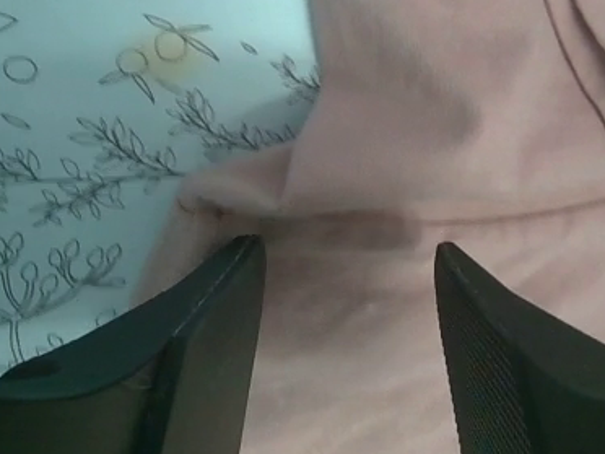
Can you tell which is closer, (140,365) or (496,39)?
(140,365)

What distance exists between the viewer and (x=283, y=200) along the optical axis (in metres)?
0.146

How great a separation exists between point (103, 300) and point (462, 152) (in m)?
0.093

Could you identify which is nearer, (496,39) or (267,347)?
(496,39)

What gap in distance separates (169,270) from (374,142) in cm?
5.8

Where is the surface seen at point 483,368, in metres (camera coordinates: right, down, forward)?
(0.026, 0.020, 0.093)

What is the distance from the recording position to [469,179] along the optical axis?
0.143 meters

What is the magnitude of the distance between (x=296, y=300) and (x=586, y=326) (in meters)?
0.087

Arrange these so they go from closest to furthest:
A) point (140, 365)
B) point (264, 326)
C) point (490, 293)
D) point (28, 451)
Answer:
point (28, 451)
point (140, 365)
point (490, 293)
point (264, 326)

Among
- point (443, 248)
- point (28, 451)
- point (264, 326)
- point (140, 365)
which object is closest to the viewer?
point (28, 451)

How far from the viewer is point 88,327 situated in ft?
0.531

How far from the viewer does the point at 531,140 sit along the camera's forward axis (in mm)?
150

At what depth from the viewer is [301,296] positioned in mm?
168

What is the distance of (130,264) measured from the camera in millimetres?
157

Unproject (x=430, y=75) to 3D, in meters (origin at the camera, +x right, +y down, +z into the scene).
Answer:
(0.029, -0.034, 0.141)

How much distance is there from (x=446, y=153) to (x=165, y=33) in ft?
0.221

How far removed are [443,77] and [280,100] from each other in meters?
0.038

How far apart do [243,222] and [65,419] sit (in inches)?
4.09

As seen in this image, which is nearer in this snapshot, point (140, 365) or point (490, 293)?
point (140, 365)

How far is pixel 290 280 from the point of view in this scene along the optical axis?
165 mm

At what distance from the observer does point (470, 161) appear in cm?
14.0

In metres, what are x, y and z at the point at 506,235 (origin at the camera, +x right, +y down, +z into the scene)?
(0.055, 0.002, 0.170)

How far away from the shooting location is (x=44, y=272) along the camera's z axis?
15.5 cm
